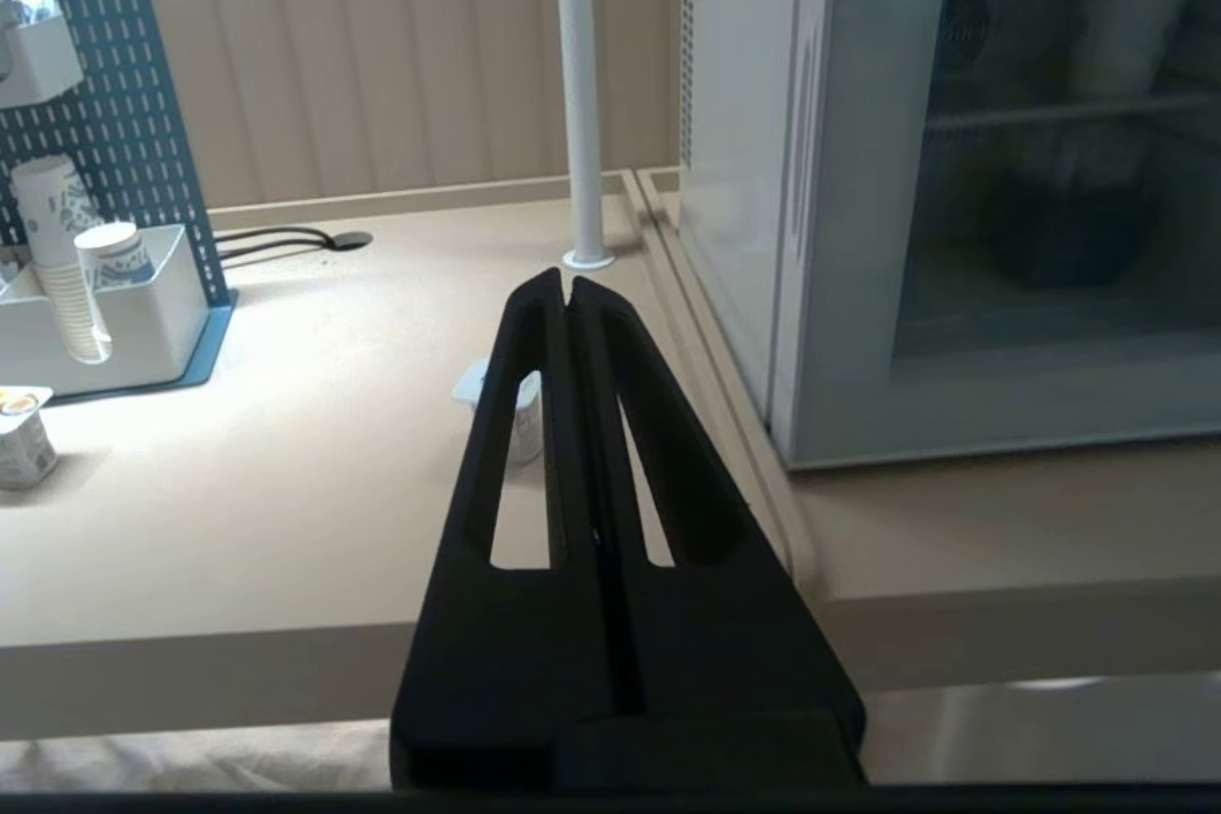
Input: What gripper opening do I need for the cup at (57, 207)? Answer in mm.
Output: 61
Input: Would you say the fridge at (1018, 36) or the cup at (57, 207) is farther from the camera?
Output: cup
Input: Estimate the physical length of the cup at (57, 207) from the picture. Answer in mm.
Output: 102
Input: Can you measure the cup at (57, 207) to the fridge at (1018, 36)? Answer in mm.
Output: 784
